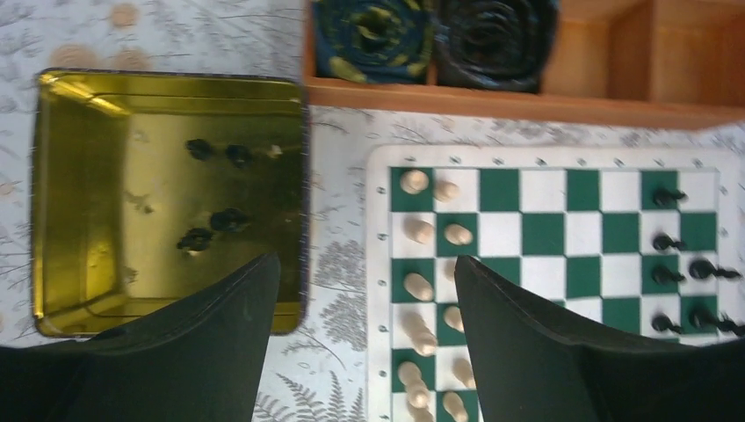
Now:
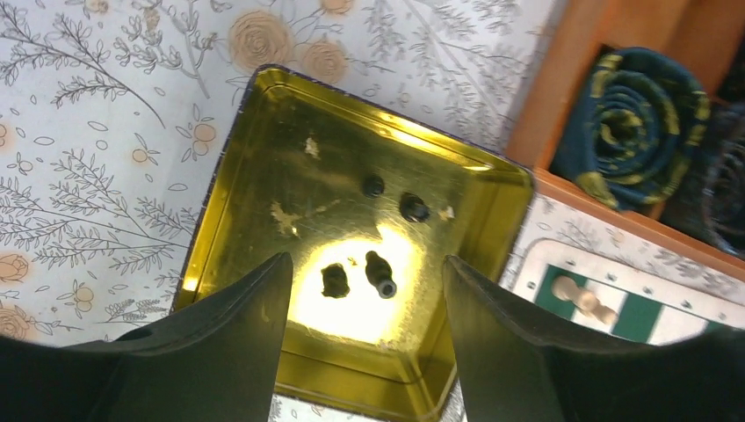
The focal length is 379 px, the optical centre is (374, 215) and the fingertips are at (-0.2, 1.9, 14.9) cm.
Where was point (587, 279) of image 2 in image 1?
[432, 168]
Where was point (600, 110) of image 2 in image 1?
[342, 13]
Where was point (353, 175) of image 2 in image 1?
[180, 146]
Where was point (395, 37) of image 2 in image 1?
[181, 27]
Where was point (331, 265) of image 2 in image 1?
[191, 226]
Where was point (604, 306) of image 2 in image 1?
[461, 188]
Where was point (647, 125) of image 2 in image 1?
[397, 12]
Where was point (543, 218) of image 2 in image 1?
[369, 129]
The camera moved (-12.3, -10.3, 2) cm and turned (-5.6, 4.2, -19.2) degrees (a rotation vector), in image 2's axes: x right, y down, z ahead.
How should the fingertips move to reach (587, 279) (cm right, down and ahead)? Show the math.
Same point in image 1: (432, 168)
Lens distortion: small
Without the rotation = (432, 168) rotated by (5.6, -4.2, 19.2) degrees = (423, 149)
Disparity in x = 423 - 587 = -164 px
Pixels from centre = 423 - 374 = 49 px
Depth = (focal length * move right - pixels from centre * move ahead) / disparity = (379 * (-12.3) - 49 * 2) / (-164) = (-4661.7 - 98) / (-164) = -4759.7 / (-164) = 29.0 cm
Right of the camera = (x - centre x) * depth / focal length = (587 - 374) * 29.0 / 379 = 16.3 cm
Down from the camera = (y - centre y) * depth / focal length = (279 - 215) * 29.0 / 379 = 4.9 cm
From the fingertips = (right, down, depth) - fingertips = (16.3, 4.9, 29.0) - (-0.2, 1.9, 14.9) = (16.5, 3.0, 14.1) cm
Between the fingers? no
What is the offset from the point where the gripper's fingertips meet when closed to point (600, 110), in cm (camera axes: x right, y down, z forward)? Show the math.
Same point in image 1: (342, 13)
Lens distortion: small
Without the rotation = (342, 13) rotated by (5.6, -4.2, 19.2) degrees = (391, -41)
Disparity in x = 391 - 600 = -209 px
Pixels from centre = 391 - 374 = 17 px
Depth = (focal length * move right - pixels from centre * move ahead) / disparity = (379 * (-12.3) - 17 * 2) / (-209) = (-4661.7 - 34) / (-209) = -4695.7 / (-209) = 22.5 cm
Right of the camera: about 13.6 cm
Down from the camera: about -6.3 cm
From the fingertips = (right, down, depth) - fingertips = (13.6, -6.3, 22.5) - (-0.2, 1.9, 14.9) = (13.8, -8.2, 7.6) cm
Between the fingers? no
